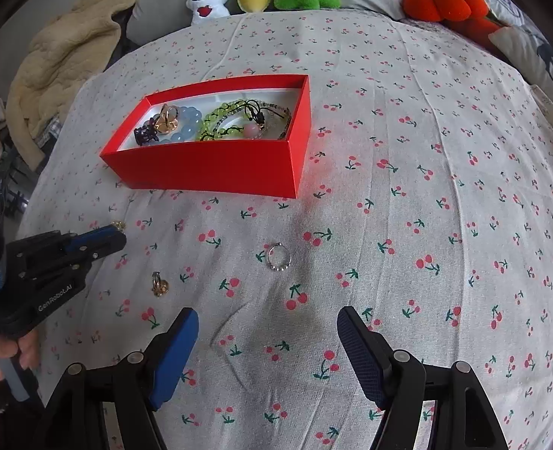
<question>How much distance separates the camera from the surface at column 281, row 60? Round it.</question>
<answer>27 centimeters.</answer>
<question>So which is further, the surface at column 259, row 336 or the surface at column 445, row 137?</question>
<answer>The surface at column 445, row 137.</answer>
<question>Say how far the surface at column 259, row 336 is from the surface at column 213, row 116. Round it.</question>
<answer>17 centimeters.</answer>
<question>Range to the surface at column 108, row 288? Round it.</question>
<answer>16 centimeters.</answer>
<question>Need depth of the surface at column 305, row 423 from the camera. Round it.</question>
<answer>9 centimeters.</answer>
